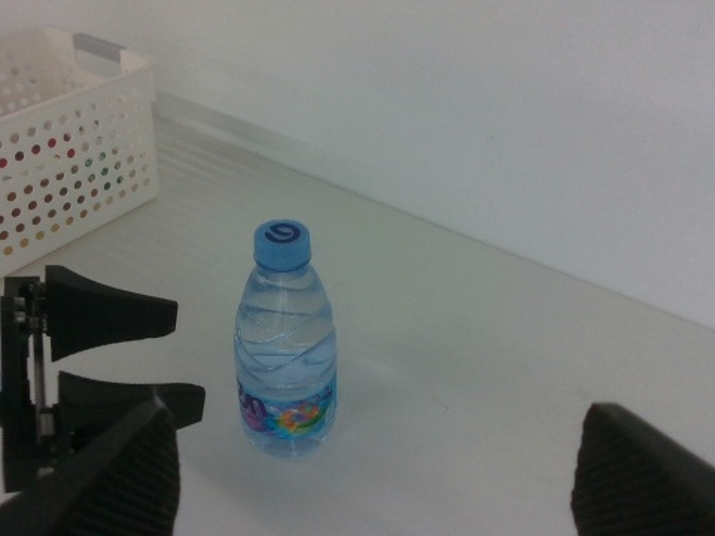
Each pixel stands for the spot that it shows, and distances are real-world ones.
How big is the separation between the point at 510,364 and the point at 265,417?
208 mm

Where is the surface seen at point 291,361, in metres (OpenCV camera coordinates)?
(-0.039, 0.054, 0.390)

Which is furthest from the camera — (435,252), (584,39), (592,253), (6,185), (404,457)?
(435,252)

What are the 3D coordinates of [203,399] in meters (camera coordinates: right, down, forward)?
(-0.079, 0.067, 0.344)

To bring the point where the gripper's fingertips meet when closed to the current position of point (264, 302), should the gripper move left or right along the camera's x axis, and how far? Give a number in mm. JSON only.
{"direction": "left", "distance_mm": 57}

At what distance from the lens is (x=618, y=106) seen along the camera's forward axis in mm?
523

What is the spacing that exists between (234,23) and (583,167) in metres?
0.395

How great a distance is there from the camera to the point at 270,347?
386 millimetres

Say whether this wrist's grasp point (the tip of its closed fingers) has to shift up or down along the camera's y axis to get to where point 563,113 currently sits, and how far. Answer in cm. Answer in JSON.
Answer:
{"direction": "up", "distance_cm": 15.7}

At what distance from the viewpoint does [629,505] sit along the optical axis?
0.327 ft

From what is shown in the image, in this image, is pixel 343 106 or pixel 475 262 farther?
pixel 343 106

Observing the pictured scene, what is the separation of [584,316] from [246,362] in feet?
1.024

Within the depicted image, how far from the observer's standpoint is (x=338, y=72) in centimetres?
67.1

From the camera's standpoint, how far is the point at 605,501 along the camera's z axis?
0.353ft

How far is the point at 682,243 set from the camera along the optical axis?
547 mm

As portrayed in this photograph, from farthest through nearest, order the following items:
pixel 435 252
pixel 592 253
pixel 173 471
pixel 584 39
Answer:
pixel 435 252
pixel 592 253
pixel 584 39
pixel 173 471

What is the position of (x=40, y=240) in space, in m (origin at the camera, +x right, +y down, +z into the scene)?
(-0.285, -0.025, 0.605)

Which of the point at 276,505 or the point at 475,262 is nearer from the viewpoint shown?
the point at 276,505

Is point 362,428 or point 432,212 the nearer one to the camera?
point 362,428

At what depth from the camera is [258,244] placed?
36.6 cm

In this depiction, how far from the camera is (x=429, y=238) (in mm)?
665

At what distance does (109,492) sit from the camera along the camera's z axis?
0.089m

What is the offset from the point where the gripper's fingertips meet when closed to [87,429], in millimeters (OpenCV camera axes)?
(-125, 40, 181)

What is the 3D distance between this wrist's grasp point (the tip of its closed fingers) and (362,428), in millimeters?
365

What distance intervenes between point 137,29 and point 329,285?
445 mm

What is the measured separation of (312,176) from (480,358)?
32.3cm

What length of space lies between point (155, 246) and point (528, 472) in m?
0.396
